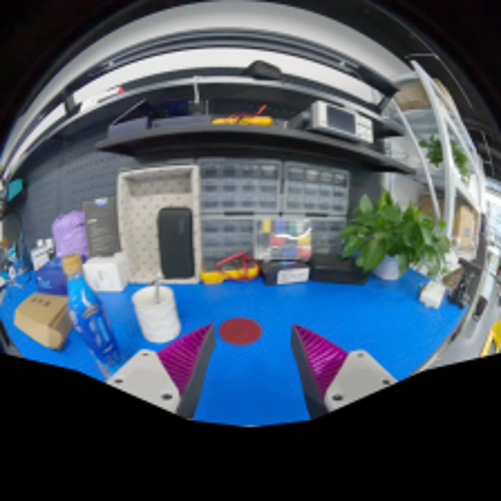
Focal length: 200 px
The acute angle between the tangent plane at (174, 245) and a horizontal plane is 89°.
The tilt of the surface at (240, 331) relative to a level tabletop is 0°.
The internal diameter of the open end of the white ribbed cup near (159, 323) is 0.079 metres.
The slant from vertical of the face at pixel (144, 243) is 3°.
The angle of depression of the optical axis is 18°.
